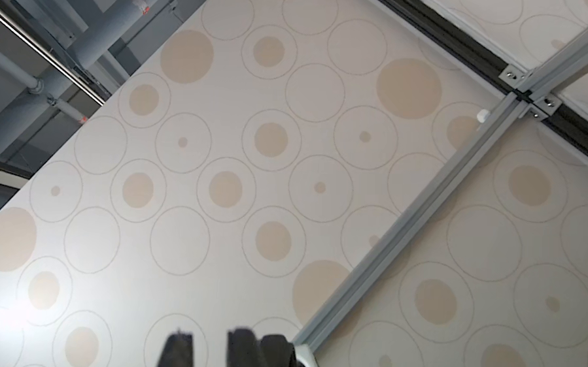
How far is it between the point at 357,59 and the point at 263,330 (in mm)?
458

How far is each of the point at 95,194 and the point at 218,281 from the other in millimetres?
263

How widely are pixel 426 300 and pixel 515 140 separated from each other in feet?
0.923

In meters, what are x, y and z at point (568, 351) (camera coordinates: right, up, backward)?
(0.366, -0.206, -0.734)

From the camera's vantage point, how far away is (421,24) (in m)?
0.793

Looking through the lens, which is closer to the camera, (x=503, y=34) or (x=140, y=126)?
(x=503, y=34)

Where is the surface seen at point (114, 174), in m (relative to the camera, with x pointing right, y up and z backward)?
(-0.329, 0.014, -0.763)

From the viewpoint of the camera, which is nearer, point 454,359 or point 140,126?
point 454,359

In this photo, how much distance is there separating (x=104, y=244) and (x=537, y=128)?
2.420ft

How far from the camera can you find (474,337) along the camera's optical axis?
2.412ft

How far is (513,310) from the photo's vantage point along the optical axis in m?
0.742

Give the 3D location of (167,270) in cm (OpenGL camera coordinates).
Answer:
(-21.7, -13.4, -74.1)

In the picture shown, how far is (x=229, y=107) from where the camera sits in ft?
2.581

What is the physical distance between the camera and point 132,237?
74.8 cm

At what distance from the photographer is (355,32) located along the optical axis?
2.667 feet

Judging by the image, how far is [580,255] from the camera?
2.477 ft

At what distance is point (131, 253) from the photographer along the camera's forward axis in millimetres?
744

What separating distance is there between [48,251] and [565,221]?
2.735ft

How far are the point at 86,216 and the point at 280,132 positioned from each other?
14.70 inches

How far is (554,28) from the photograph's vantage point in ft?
2.152
